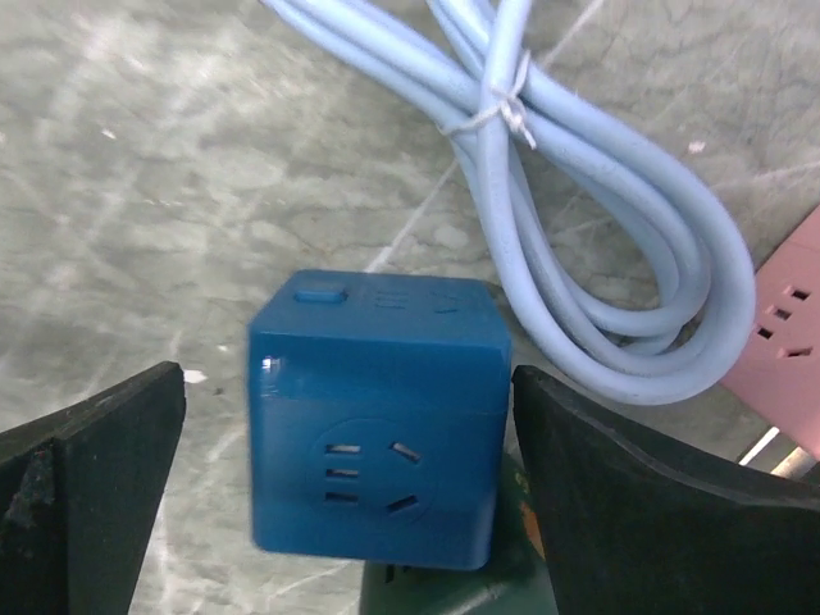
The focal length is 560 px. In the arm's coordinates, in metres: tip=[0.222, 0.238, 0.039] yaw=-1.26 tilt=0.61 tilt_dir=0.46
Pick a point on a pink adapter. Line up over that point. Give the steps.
Pink adapter: at (815, 374)
Where the gripper would land: (346, 374)
Offset right in the image ≈ 0.110 m
Offset up in the image ≈ 0.009 m
Image right, in the arm's axes = (cos(yaw), sin(yaw)) = (cos(-1.26), sin(-1.26)) = (0.306, -0.952)
Image up, in the arm's axes = (-sin(yaw), cos(yaw)) = (0.952, 0.306)
Move = offset right × image right + offset up × image up = 0.110 × (0.306, -0.952) + 0.009 × (0.952, 0.306) = (0.042, -0.102) m
Goal = tip + move = (0.222, 0.238) + (0.042, -0.102) = (0.264, 0.136) m
Length of the move = √(0.042² + (-0.102)²) = 0.110 m
Lined up before moving (within 0.02 m)? 0.110 ≥ 0.02, so no
